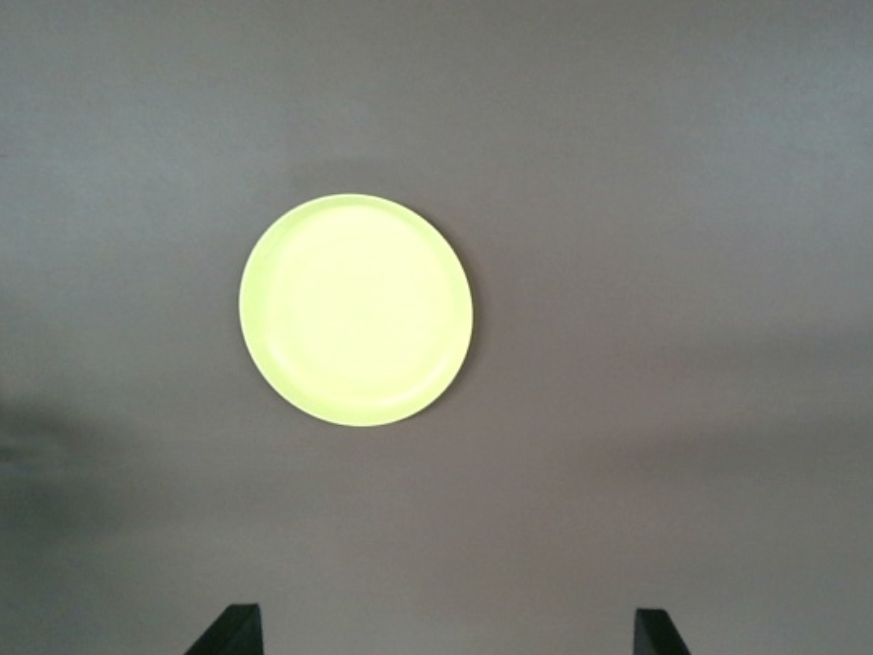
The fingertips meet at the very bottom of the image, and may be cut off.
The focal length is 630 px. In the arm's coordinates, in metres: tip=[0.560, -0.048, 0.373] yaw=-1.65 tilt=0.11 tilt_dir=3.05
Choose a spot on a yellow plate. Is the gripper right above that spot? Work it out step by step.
Yellow plate: at (353, 293)
Going straight down, the gripper lands at: (480, 364)
Error right in the picture ≈ -0.101 m
Error up in the picture ≈ 0.060 m
Picture right, in the arm's axes = (cos(yaw), sin(yaw)) = (cos(-1.65), sin(-1.65)) = (-0.079, -0.997)
Picture up, in the arm's axes = (-sin(yaw), cos(yaw)) = (0.997, -0.079)
Move = error right × picture right + error up × picture up = -0.101 × (-0.079, -0.997) + 0.060 × (0.997, -0.079) = (0.068, 0.096) m
New position = tip + move = (0.560, -0.048) + (0.068, 0.096) = (0.628, 0.048) m
Length of the move = √(0.068² + 0.096²) = 0.118 m
Lined up (within 0.02 m)? 0.118 ≥ 0.02, so no
